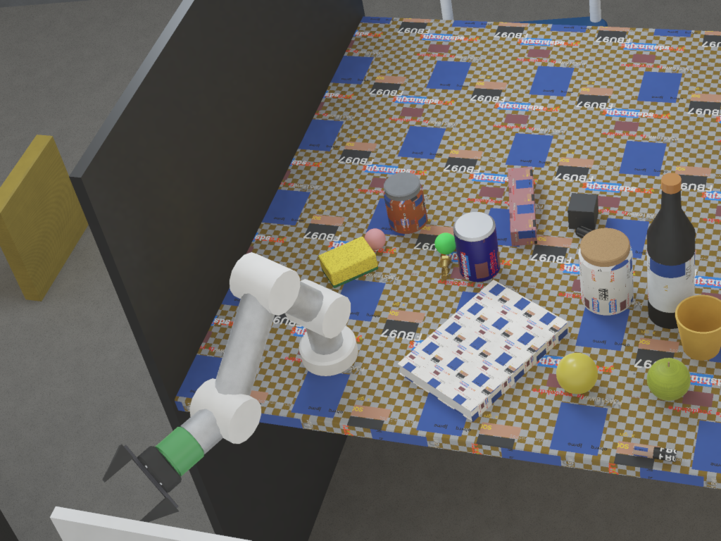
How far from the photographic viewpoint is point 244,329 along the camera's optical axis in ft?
6.850

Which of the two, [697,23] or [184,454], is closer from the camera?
[184,454]

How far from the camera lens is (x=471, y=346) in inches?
89.76

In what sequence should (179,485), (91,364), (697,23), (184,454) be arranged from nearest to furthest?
(184,454)
(179,485)
(91,364)
(697,23)

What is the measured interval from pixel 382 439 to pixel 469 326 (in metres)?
0.247

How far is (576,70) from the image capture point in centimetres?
280.7

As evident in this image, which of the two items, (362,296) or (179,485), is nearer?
(362,296)

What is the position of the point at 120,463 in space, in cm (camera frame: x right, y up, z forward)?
(-35.9, -28.7, 202.5)

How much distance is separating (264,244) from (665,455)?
2.906 feet

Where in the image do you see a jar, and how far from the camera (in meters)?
(405, 203), 2.479 meters

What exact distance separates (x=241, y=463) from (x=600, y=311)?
791 millimetres

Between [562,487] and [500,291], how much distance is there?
86.0 cm

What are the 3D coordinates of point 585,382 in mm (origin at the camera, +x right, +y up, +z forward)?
(359, -179, 2165)

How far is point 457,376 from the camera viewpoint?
223.8cm

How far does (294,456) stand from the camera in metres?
2.930

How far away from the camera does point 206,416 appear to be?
2.066 meters

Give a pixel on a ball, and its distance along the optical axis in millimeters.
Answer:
(445,244), 2455 millimeters

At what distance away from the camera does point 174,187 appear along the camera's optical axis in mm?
2257

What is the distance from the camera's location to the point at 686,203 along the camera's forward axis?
97.57 inches
